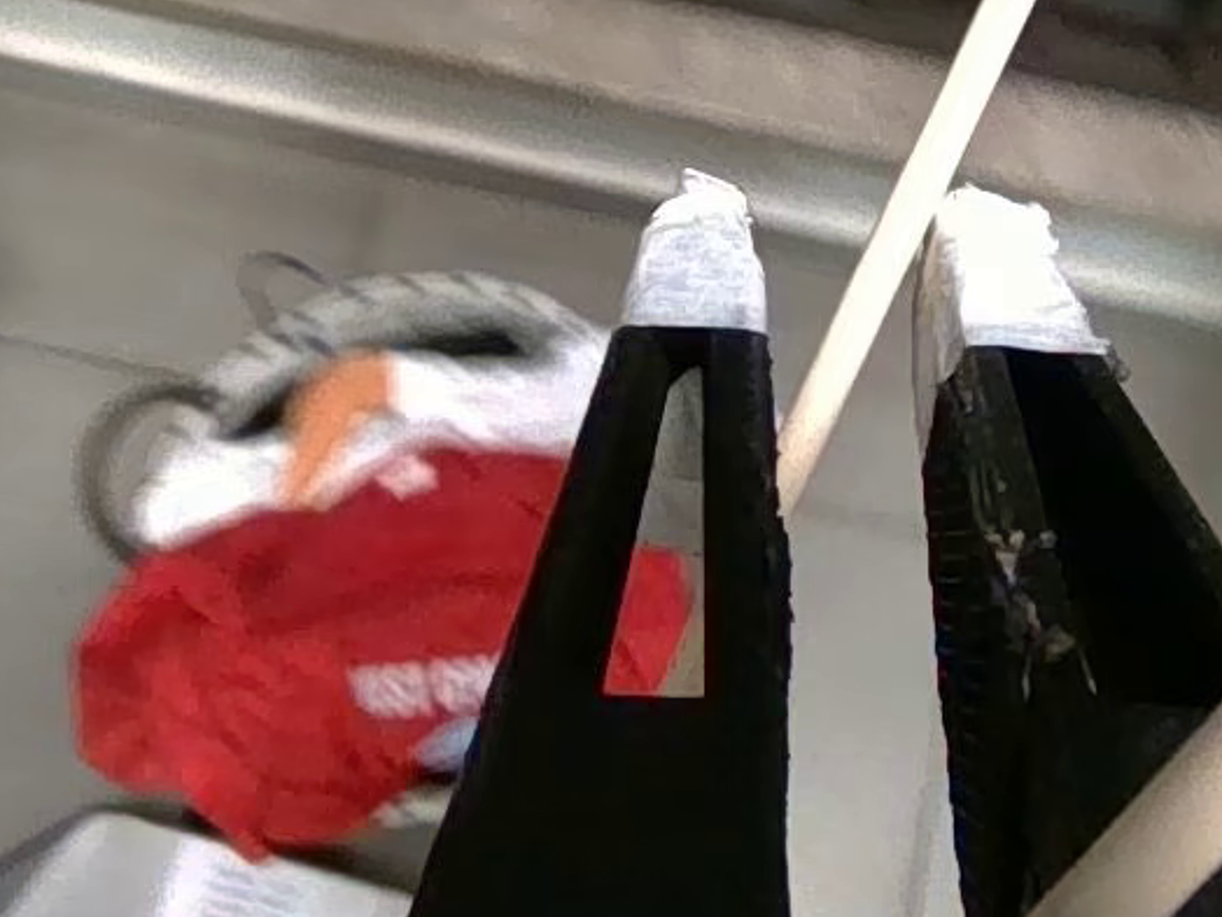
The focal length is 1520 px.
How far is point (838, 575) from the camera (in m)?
1.329
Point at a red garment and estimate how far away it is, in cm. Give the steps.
Location: (295, 640)
Endpoints: (284, 512), (396, 796)
Size in pixels = √((396 - 284)² + (796 - 512)²) = 305 px
Physical size ≈ 19.3 cm
Distance from the camera = focal length · physical size / size in pixels = 1520 · 19.3 / 305 = 96.2 cm
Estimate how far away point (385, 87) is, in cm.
133.9
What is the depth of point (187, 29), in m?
1.331
